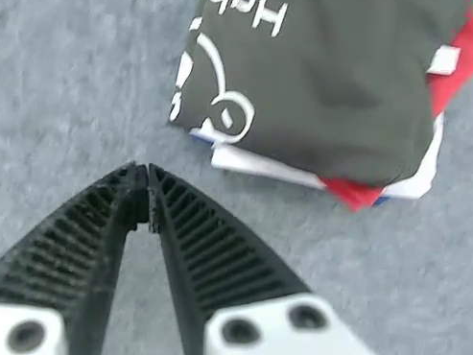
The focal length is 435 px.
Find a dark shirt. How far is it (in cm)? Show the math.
Pixel: (352, 20)
Edge pixels: (200, 2), (465, 81)
Size in pixels = sqrt((465 - 200)**2 + (81 - 2)**2) = 277 px
Actual size ~ 16.6 cm
Distance = focal length * actual size / size in pixels = 435 * 16.6 / 277 = 26.1 cm
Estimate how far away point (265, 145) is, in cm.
25.4
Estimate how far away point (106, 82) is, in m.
0.29
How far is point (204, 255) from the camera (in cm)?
9.6
